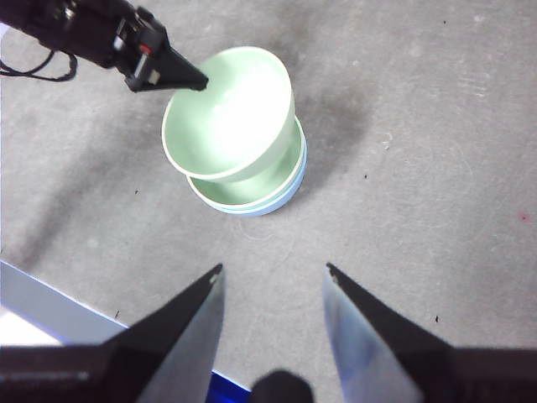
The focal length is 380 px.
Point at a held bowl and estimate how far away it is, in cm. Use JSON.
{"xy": [227, 113], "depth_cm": 40.0}
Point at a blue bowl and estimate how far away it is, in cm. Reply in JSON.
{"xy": [295, 180], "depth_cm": 39.3}
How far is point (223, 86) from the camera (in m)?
0.39
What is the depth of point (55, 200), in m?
0.54
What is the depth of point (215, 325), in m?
0.11
